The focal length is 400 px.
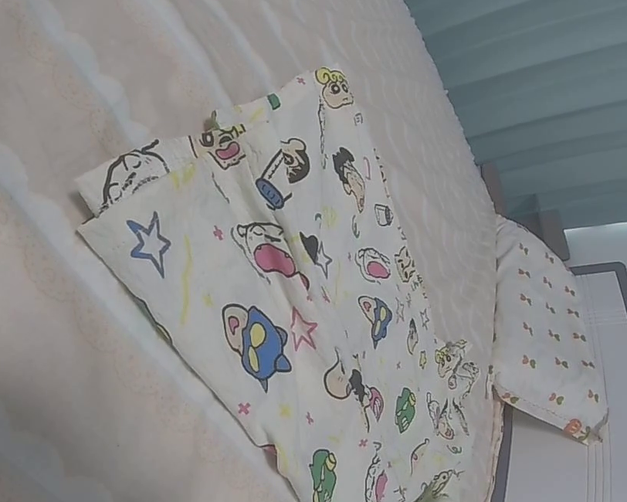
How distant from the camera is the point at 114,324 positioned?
153 mm

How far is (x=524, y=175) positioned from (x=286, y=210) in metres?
1.758

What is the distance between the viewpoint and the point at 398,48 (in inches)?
31.39

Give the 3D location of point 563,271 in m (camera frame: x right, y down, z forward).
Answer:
(0.847, 0.025, 1.318)

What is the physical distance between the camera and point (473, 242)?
96.6cm

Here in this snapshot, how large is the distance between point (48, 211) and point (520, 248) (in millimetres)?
1323

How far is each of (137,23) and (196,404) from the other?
0.716 ft

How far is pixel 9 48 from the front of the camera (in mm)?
144

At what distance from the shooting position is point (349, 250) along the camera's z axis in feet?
1.188

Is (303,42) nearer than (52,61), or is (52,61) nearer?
(52,61)

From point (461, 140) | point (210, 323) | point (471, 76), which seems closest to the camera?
point (210, 323)

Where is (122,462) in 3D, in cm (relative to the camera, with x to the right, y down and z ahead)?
(-7.8, 8.6, 13.7)

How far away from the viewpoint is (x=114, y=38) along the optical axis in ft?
0.651

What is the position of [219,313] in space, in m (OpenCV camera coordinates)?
(-0.046, 0.030, 0.192)

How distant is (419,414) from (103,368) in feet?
1.265

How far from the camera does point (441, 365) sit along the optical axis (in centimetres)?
52.2

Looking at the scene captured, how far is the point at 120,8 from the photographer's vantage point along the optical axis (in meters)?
0.207

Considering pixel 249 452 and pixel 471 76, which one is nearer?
pixel 249 452

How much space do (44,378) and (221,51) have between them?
0.249 m

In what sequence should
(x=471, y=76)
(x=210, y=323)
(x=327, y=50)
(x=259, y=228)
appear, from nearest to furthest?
(x=210, y=323), (x=259, y=228), (x=327, y=50), (x=471, y=76)

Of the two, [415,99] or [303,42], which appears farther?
[415,99]

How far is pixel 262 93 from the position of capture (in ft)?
1.010

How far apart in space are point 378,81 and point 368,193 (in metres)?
0.249
